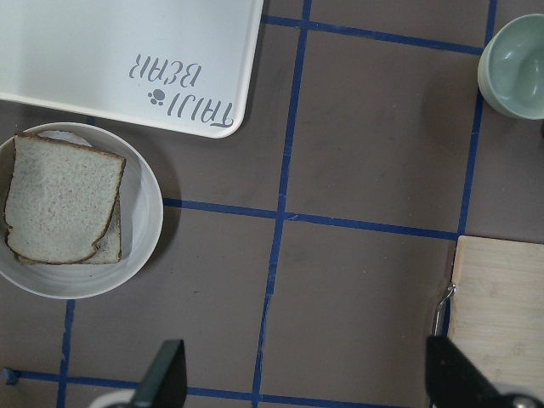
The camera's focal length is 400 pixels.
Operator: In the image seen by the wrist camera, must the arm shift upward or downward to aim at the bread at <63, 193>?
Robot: up
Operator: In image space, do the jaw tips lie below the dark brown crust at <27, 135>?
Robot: yes
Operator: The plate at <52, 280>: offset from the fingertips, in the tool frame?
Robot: 27.8 centimeters to the left, 6.8 centimeters down, 30.5 centimeters forward
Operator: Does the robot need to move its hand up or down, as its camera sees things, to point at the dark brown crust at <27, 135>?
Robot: up
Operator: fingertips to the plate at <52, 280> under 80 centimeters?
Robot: yes
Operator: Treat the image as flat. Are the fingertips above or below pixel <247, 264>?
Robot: below
